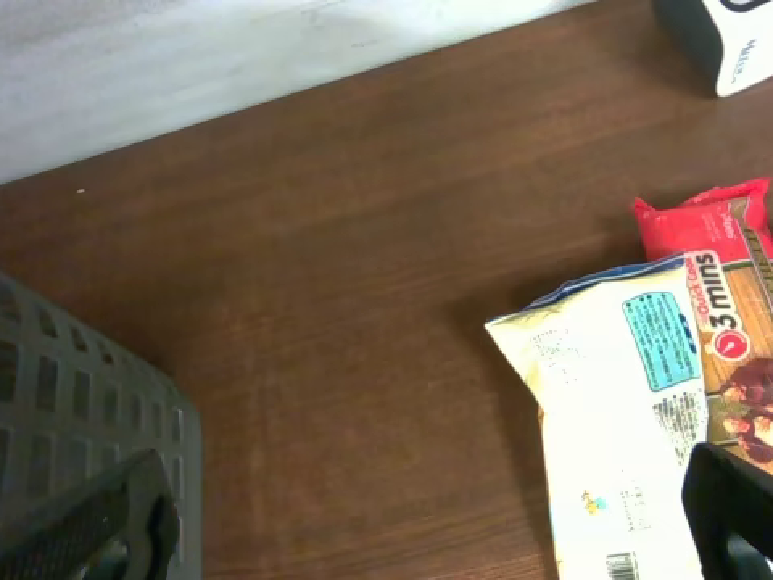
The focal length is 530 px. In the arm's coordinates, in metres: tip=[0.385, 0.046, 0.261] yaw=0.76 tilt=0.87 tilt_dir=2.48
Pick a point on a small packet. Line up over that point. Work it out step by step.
Small packet: at (598, 345)
Going straight down, the gripper lands at: (501, 504)
Gap right in the image ≈ 0.067 m
Gap up in the image ≈ 0.092 m
Image right, in the arm's axes = (cos(yaw), sin(yaw)) = (cos(0.76), sin(0.76)) = (0.725, 0.689)
Image up, in the arm's axes = (-sin(yaw), cos(yaw)) = (-0.689, 0.725)
Move = gap right · image right + gap up · image up = 0.067 · (0.725, 0.689) + 0.092 · (-0.689, 0.725) = (-0.015, 0.113) m
Target = tip + move = (0.385, 0.046) + (-0.015, 0.113) = (0.370, 0.159) m
Length of the move = √((-0.015)² + 0.113²) = 0.114 m
Lined up already (within 0.02 m)? 0.114 ≥ 0.02, so no
